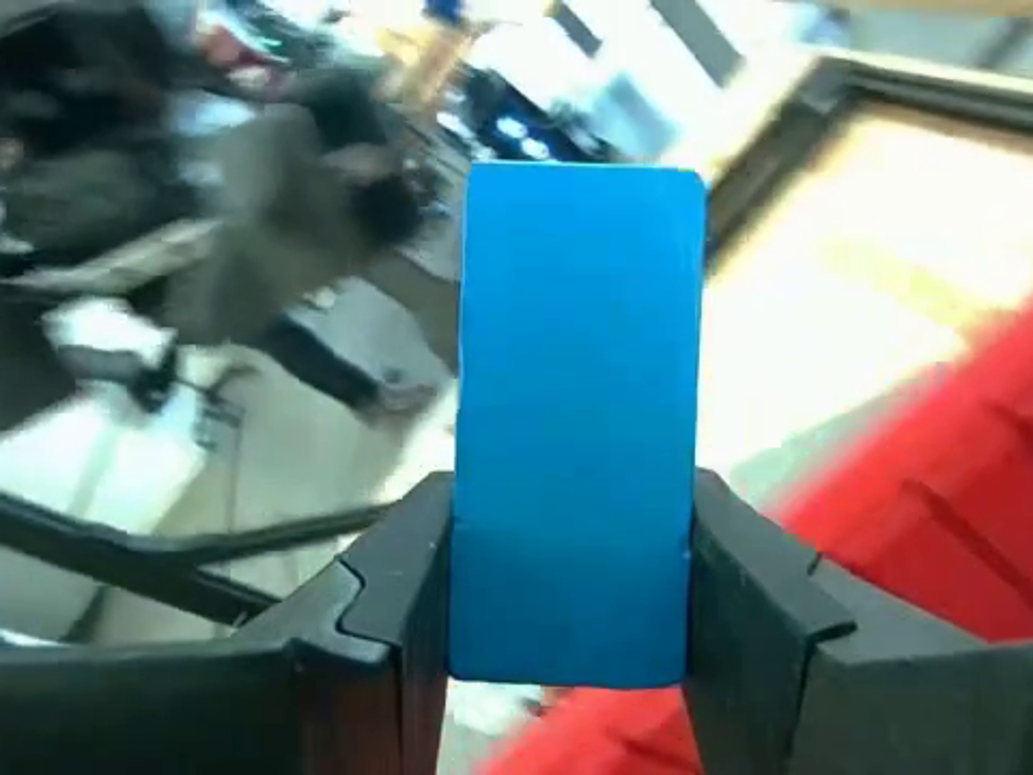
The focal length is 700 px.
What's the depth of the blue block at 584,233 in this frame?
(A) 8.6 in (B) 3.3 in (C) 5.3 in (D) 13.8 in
(B)
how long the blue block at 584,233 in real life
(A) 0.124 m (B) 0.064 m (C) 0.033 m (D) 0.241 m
(B)
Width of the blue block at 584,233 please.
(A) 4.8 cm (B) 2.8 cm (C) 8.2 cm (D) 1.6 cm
(B)
